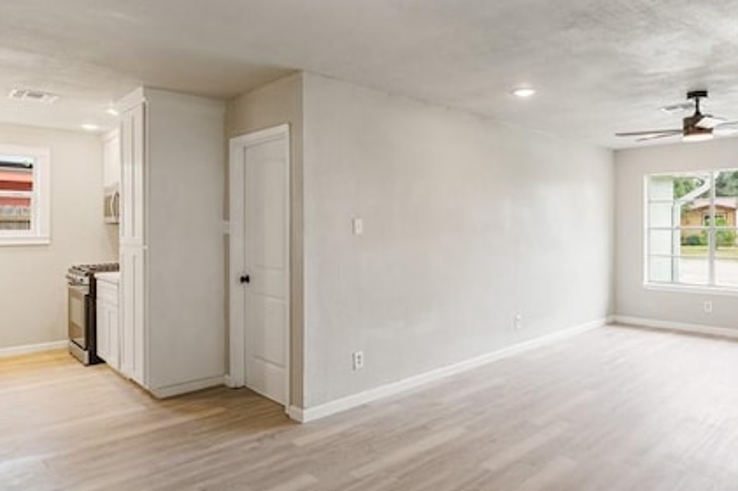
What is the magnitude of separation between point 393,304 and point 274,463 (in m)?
1.67

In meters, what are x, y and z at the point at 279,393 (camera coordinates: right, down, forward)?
(-0.72, 1.22, 4.39)

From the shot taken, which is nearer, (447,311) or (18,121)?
(447,311)

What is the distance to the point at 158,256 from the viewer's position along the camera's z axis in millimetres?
4634

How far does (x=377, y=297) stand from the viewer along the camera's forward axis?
4348 millimetres

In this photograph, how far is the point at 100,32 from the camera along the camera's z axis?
3.20 metres

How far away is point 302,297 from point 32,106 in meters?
3.41

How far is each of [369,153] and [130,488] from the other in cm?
277

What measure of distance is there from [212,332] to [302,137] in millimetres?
2090

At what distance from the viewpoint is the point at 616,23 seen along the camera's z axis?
9.19 feet

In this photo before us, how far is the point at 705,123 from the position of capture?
157 inches

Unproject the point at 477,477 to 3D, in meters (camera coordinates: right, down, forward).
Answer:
(0.63, 1.34, 2.96)

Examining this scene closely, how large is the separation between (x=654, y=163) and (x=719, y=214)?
3.55ft

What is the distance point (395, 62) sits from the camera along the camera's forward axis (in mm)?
3614

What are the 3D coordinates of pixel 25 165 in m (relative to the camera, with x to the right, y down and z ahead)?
(-3.81, -0.89, 6.27)

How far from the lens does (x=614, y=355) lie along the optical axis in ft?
18.0

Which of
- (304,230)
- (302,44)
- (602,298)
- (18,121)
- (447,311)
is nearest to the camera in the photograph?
(302,44)

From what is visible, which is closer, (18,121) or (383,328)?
(383,328)

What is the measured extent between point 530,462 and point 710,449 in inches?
46.8

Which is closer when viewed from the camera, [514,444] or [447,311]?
[514,444]

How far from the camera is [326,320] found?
4.02m

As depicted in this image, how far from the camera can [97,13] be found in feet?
9.55

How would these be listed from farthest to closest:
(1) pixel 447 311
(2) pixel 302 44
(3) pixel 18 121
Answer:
(3) pixel 18 121 > (1) pixel 447 311 > (2) pixel 302 44
